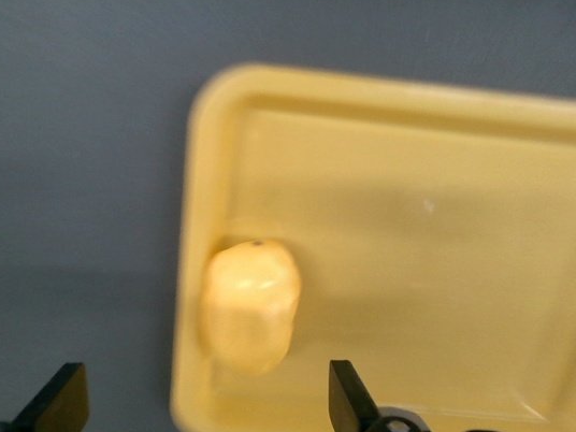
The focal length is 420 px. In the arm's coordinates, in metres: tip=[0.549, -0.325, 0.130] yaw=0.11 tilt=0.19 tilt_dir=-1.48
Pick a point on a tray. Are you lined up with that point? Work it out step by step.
Tray: pixel (448, 290)
Spot straight below the gripper: (218, 292)
Gap right in the image: about 0.165 m
Gap up in the image: about -0.024 m
Image right, in the arm's axes = (cos(yaw), sin(yaw)) = (cos(0.11), sin(0.11)) = (0.994, 0.110)
Image up, in the arm's axes = (-sin(yaw), cos(yaw)) = (-0.110, 0.994)
Move = gap right * image right + gap up * image up = 0.165 * (0.994, 0.110) + (-0.024) * (-0.110, 0.994) = (0.167, -0.006) m
New position = tip + move = (0.549, -0.325) + (0.167, -0.006) = (0.716, -0.331) m
Distance to move = sqrt(0.167^2 + (-0.006)^2) = 0.167 m
Lined up (within 0.02 m)? 0.167 >= 0.02, so no
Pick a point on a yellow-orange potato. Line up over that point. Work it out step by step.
Yellow-orange potato: pixel (250, 306)
Spot straight below the gripper: (218, 292)
Gap right in the image: about 0.019 m
Gap up in the image: about -0.008 m
Image right, in the arm's axes = (cos(yaw), sin(yaw)) = (cos(0.11), sin(0.11)) = (0.994, 0.110)
Image up, in the arm's axes = (-sin(yaw), cos(yaw)) = (-0.110, 0.994)
Move = gap right * image right + gap up * image up = 0.019 * (0.994, 0.110) + (-0.008) * (-0.110, 0.994) = (0.020, -0.006) m
New position = tip + move = (0.549, -0.325) + (0.020, -0.006) = (0.569, -0.331) m
Distance to move = sqrt(0.020^2 + (-0.006)^2) = 0.021 m
Lined up before moving (within 0.02 m)? 0.021 >= 0.02, so no
